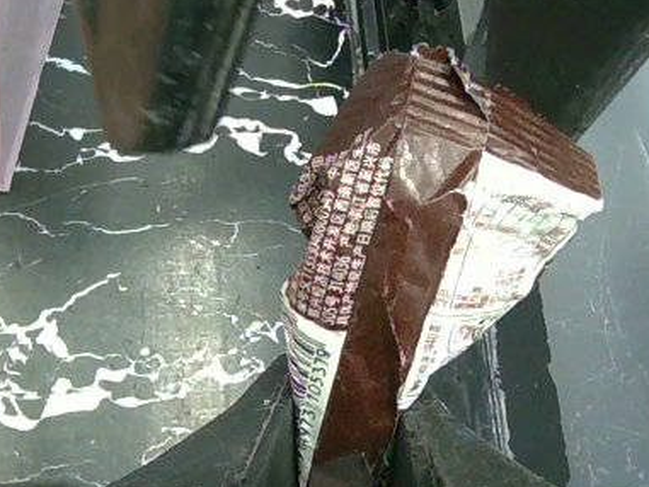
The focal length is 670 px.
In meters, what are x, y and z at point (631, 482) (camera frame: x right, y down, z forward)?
(0.220, 0.172, 0.456)

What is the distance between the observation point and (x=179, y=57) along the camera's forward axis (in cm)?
6.9

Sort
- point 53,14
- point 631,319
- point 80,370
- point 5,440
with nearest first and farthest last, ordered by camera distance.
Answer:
point 5,440 < point 80,370 < point 53,14 < point 631,319

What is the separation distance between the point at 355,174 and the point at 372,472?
52mm

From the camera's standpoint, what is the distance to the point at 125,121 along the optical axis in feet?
0.252

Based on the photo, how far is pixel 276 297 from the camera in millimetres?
386

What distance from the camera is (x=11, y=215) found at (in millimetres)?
340

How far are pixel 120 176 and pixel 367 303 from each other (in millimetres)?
298

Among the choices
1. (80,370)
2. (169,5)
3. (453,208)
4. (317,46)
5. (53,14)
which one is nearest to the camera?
(169,5)

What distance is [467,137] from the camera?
0.094m

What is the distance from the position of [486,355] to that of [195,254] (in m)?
0.201

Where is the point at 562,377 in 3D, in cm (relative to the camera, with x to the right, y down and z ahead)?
(16.8, 9.4, 45.8)

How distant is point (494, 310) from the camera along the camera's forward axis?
0.343ft

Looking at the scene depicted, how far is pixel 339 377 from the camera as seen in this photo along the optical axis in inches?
4.10

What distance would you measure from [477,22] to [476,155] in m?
0.468

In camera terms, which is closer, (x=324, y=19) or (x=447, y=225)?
(x=447, y=225)

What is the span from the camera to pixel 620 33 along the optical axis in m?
0.103

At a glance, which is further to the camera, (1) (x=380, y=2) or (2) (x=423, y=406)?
(1) (x=380, y=2)

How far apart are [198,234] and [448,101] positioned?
295 millimetres

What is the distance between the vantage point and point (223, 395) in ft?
1.165

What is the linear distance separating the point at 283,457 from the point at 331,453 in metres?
0.015

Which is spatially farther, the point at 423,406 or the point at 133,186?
the point at 133,186

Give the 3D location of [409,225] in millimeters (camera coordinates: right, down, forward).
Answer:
(12, -2, 95)
